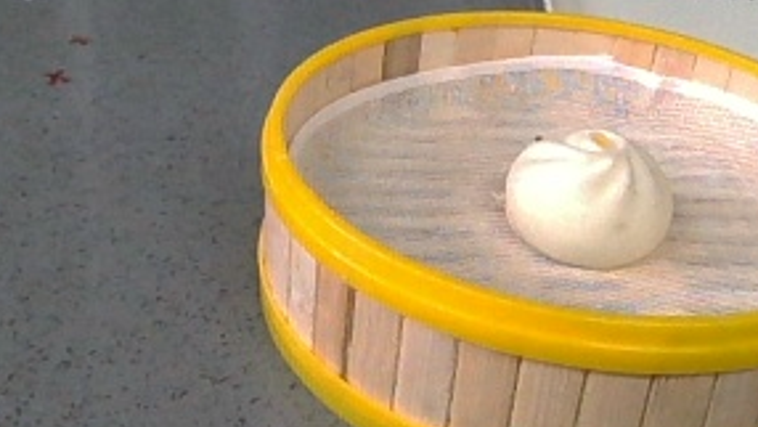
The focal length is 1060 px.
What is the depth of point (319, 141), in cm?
39.5
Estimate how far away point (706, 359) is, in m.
0.272
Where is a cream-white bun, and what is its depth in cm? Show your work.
Pixel: (592, 197)
Edge pixels: (504, 200), (671, 200)
Apparent size = 671 - 504 = 167 px
True size ≈ 5.6 cm
Depth = focal length · true size / apparent size = 1060 · 5.6 / 167 = 35.5 cm
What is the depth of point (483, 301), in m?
0.277
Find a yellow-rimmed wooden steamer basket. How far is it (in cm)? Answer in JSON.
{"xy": [539, 412], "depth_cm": 28.5}
